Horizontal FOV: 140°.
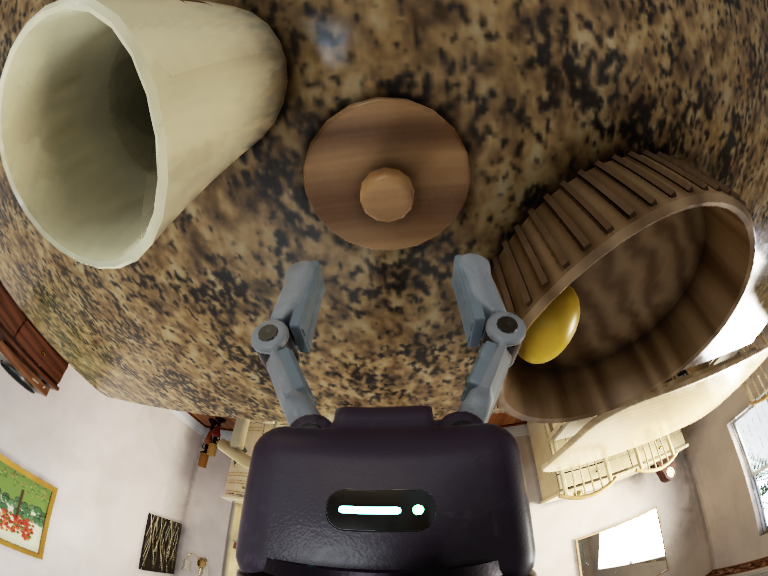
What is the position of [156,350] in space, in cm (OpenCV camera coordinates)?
(-30.6, 8.4, 34.0)

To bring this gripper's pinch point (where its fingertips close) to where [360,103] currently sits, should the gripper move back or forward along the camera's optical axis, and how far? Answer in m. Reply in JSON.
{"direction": "forward", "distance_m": 0.036}

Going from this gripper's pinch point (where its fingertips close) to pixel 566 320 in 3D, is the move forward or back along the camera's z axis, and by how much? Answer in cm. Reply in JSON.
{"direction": "forward", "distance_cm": 7.4}

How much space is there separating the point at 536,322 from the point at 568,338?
0.030 m

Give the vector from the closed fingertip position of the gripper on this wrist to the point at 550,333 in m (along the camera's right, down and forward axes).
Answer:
(0.116, 0.034, 0.079)

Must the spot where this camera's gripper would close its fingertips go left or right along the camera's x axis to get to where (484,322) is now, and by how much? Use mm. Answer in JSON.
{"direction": "right", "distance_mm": 30}

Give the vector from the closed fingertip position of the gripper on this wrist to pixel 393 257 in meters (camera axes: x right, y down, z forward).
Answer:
(0.006, -0.021, 0.119)

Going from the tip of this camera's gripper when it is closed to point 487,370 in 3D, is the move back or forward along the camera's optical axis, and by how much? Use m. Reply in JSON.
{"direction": "back", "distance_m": 0.040}

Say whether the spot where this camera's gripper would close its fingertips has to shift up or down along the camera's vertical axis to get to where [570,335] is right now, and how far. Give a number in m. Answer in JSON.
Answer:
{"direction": "down", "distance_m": 0.037}

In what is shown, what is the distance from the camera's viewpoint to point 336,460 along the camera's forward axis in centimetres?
5.2

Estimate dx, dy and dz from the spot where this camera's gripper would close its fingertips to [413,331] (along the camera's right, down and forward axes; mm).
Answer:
(27, 44, 178)

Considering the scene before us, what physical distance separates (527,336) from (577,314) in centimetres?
4.2

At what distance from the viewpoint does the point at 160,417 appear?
91.25 inches

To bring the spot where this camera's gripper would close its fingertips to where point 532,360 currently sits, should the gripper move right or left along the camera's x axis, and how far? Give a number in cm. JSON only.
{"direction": "right", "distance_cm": 11.6}

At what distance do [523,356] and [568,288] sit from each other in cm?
6.5

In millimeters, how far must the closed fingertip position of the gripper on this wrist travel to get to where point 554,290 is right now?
97

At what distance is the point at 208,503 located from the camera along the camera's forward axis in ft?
7.619

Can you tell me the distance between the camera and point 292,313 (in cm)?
10.2

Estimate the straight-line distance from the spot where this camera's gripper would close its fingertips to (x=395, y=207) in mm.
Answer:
68

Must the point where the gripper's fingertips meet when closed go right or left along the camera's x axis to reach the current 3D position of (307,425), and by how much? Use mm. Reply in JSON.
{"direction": "left", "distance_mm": 20}
